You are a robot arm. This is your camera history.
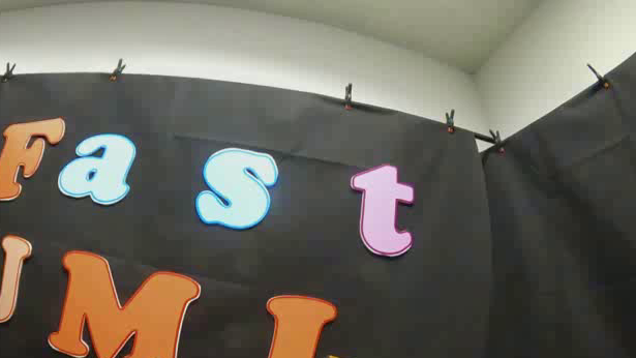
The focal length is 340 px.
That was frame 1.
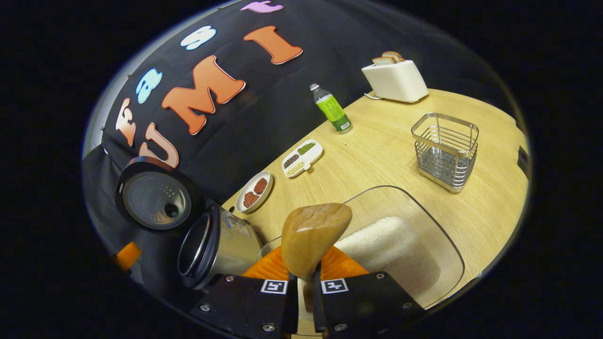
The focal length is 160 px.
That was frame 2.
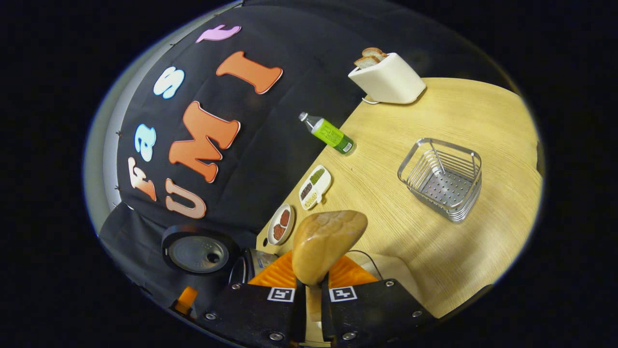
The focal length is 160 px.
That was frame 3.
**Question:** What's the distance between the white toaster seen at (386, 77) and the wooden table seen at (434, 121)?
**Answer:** distance from the white toaster seen at (386, 77) to the wooden table seen at (434, 121) is roughly 16.6 centimetres

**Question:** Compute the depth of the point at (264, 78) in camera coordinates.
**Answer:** The point at (264, 78) is at a depth of 49.9 centimetres.

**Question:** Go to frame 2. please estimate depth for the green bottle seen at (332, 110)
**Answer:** The camera depth at the green bottle seen at (332, 110) is 40.8 centimetres.

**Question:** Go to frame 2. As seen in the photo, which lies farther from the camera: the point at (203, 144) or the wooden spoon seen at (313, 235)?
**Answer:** Of the point at (203, 144) and the wooden spoon seen at (313, 235), the more distant from the viewpoint is the point at (203, 144).

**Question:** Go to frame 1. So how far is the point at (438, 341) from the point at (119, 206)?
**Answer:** Between the point at (438, 341) and the point at (119, 206), the distance is 90.6 centimetres.

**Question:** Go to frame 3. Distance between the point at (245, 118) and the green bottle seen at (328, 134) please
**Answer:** A straight line from the point at (245, 118) to the green bottle seen at (328, 134) would be 38.7 centimetres long.

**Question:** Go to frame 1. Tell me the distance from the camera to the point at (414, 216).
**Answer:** Relative to the camera, the point at (414, 216) sits at a depth of 92.0 centimetres.

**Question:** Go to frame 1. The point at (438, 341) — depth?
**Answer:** From the lens, the point at (438, 341) is about 72.5 centimetres away.

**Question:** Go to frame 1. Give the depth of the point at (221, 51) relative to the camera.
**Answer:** The point at (221, 51) lies at roughly 201.1 centimetres from the camera.

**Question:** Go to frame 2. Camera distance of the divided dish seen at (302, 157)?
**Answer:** The range from the camera to the divided dish seen at (302, 157) is 50.5 centimetres.

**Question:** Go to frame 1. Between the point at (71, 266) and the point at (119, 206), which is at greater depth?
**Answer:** Looking at the point at (71, 266) and the point at (119, 206), the one further back is the point at (119, 206).

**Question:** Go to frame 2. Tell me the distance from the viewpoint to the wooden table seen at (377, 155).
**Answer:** The wooden table seen at (377, 155) appears at a camera distance of 31.8 centimetres.

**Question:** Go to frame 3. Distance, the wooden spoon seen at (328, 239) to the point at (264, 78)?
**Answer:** The Euclidean distance from the wooden spoon seen at (328, 239) to the point at (264, 78) measures 69.2 centimetres.

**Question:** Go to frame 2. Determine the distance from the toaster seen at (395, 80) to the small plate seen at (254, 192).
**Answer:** The straight-line distance between the toaster seen at (395, 80) and the small plate seen at (254, 192) is 66.3 centimetres.

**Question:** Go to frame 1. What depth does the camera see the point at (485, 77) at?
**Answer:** Relative to the camera, the point at (485, 77) sits at a depth of 284.4 centimetres.

